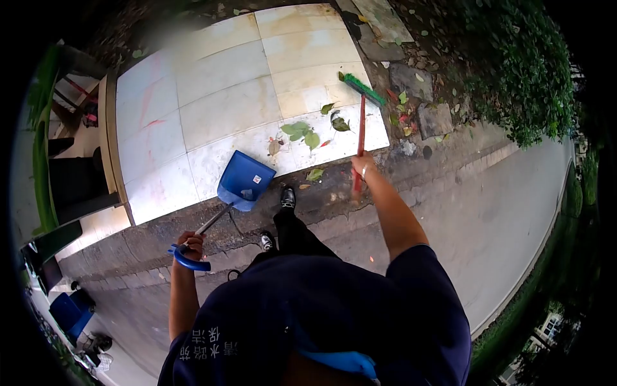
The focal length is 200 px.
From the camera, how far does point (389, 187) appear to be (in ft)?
1.342

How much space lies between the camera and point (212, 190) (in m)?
1.007

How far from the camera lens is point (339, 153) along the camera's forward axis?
1.093 m

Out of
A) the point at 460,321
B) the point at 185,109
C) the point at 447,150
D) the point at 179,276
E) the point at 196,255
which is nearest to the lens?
the point at 460,321

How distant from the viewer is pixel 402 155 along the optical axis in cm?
120.2

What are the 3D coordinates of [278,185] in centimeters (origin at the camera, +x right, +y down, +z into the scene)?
(-18.5, -4.9, 110.5)

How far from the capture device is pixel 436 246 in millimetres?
1583

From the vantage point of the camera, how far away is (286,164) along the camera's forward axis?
1059 mm

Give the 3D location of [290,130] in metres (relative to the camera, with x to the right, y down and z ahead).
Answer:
(-0.114, -0.347, 1.039)

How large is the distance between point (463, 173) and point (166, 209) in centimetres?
238.4

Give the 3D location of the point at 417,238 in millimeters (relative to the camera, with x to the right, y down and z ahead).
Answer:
(196, 83, 324)

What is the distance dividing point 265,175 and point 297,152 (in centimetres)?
21.6

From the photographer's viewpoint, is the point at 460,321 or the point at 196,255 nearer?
the point at 460,321

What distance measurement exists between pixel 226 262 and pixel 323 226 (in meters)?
0.695

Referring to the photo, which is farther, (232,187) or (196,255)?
(232,187)

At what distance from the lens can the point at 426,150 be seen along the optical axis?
1235mm

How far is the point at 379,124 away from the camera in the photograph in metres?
1.112

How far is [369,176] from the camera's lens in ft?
1.530

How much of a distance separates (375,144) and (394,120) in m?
0.246

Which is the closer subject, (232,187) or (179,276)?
(179,276)

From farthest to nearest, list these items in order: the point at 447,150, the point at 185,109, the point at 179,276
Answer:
the point at 447,150, the point at 185,109, the point at 179,276

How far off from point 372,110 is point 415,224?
970 mm

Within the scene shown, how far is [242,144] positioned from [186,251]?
2.473 ft
